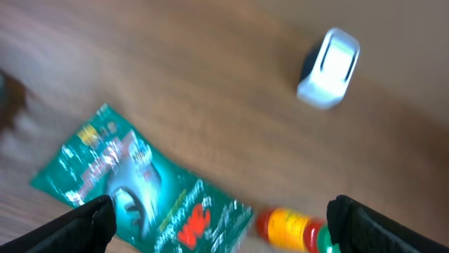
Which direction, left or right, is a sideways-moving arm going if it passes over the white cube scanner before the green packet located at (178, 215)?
Left.
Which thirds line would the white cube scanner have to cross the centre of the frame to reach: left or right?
Left.
